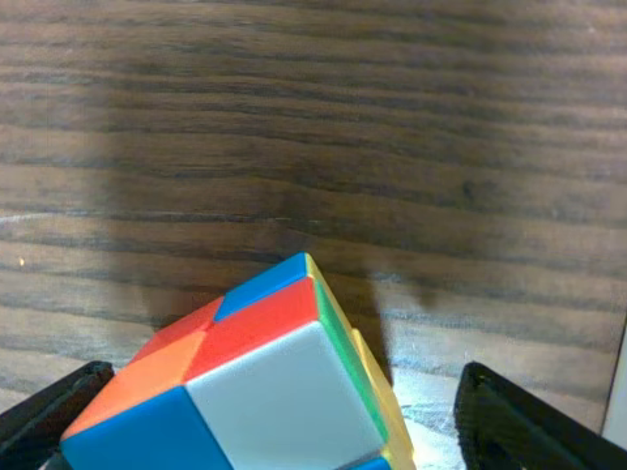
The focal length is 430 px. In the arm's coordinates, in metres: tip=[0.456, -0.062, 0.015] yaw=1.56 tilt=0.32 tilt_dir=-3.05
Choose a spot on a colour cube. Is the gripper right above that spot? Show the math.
Colour cube: pixel (251, 391)
Where the gripper would land: (274, 385)
Offset right in the picture: about -0.003 m
Offset up in the picture: about 0.013 m
Picture right, in the arm's axes = (cos(yaw), sin(yaw)) = (cos(1.56), sin(1.56)) = (0.011, 1.000)
Picture up, in the arm's axes = (-sin(yaw), cos(yaw)) = (-1.000, 0.011)
Move = offset right * picture right + offset up * picture up = -0.003 * (0.011, 1.000) + 0.013 * (-1.000, 0.011) = (-0.013, -0.003) m
Goal = tip + move = (0.456, -0.062) + (-0.013, -0.003) = (0.443, -0.065) m
Length of the move = sqrt((-0.013)^2 + (-0.003)^2) = 0.013 m
Lined up (within 0.02 m)? 0.013 < 0.02, so yes
